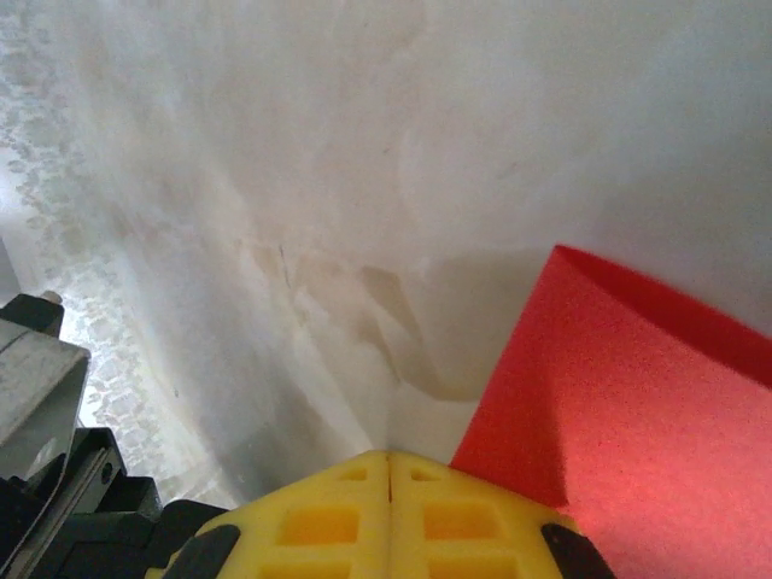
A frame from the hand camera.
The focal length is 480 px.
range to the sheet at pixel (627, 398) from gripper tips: 5.3 centimeters
